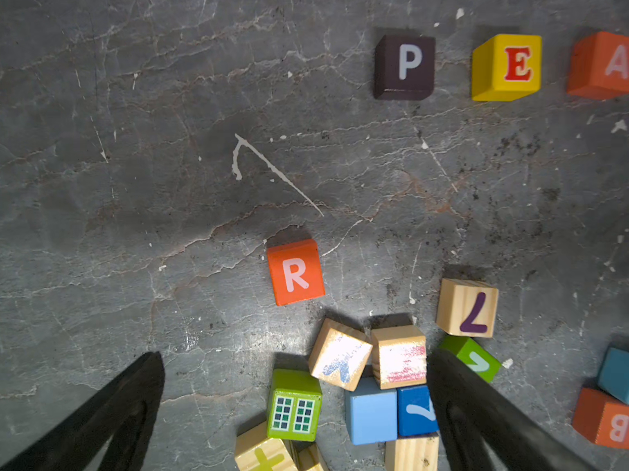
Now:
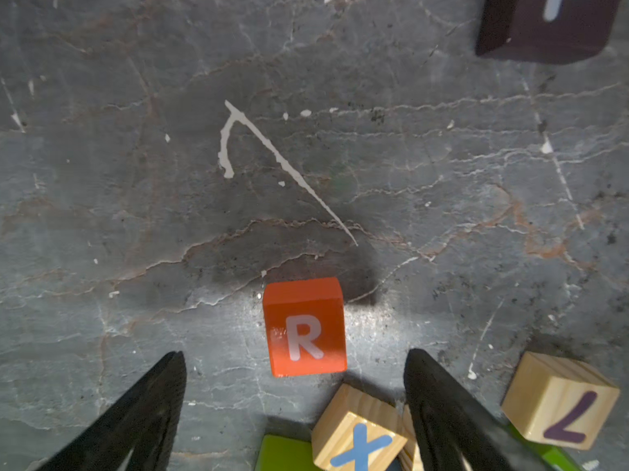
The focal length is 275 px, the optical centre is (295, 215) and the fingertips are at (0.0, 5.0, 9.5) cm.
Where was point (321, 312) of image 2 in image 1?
[304, 255]
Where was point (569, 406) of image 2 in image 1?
[470, 305]
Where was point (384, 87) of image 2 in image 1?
[327, 119]
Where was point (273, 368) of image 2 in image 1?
[276, 300]
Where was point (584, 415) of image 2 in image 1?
[481, 310]
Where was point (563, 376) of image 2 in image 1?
[462, 284]
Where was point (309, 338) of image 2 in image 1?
[299, 274]
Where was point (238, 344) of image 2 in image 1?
[250, 296]
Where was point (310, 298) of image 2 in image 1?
[297, 247]
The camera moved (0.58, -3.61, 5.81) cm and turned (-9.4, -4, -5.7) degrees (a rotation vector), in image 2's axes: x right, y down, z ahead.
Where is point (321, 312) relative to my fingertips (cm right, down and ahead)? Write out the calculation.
Same point in image 1: (304, 255)
Lens distortion: small
With the camera's turn undone = (304, 255) rotated by (9.4, 4, 5.7) degrees = (321, 211)
Disparity in y = 211 − 312 = -101 px
Pixels from centre = 211 − 215 = -4 px
Depth = (focal length × move down − pixels from centre × move ahead) ÷ disparity = (275 × (-3.61) − (-4) × 5.81) ÷ (-101) = (-992.75 − (-23.24)) ÷ (-101) = -969.51 ÷ (-101) = 9.6 cm
Right of the camera ≈ 0.9 cm
Down from the camera ≈ 3.2 cm
Offset = (right, down, depth) − fingertips = (0.9, 3.2, 9.6) − (0.0, 5.0, 9.5) = (0.9, -1.8, 0.1) cm
Is that point where the fingertips would close? maybe
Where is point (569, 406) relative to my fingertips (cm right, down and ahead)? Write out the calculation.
Same point in image 1: (470, 305)
Lens distortion: small
With the camera's turn undone = (470, 305) rotated by (9.4, 4, 5.7) degrees = (482, 278)
Disparity in y = 278 − 406 = -128 px
Pixels from centre = 278 − 215 = 63 px
Depth = (focal length × move down − pixels from centre × move ahead) ÷ disparity = (275 × (-3.61) − 63 × 5.81) ÷ (-128) = (-992.75 − 366.03) ÷ (-128) = -1358.78 ÷ (-128) = 10.6 cm
Right of the camera ≈ 10.6 cm
Down from the camera ≈ 7.0 cm
Offset = (right, down, depth) − fingertips = (10.6, 7.0, 10.6) − (0.0, 5.0, 9.5) = (10.6, 2.0, 1.1) cm
Is that point where the fingertips would close? no
